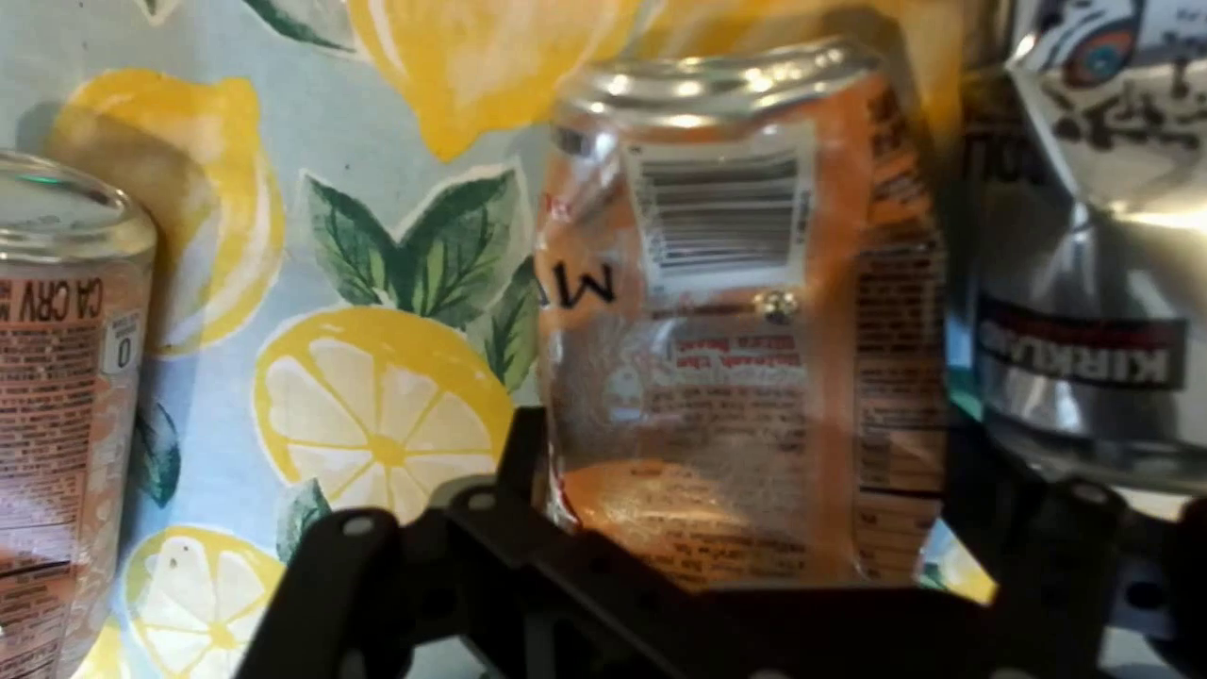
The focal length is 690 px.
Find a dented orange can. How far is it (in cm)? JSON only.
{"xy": [727, 378], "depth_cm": 13.7}
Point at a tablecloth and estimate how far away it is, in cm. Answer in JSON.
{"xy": [376, 415], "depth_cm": 19.1}
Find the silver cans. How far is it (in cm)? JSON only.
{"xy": [1113, 255], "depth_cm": 10.6}
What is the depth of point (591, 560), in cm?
9.2
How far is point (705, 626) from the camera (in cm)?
7.8
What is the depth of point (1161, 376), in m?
0.107
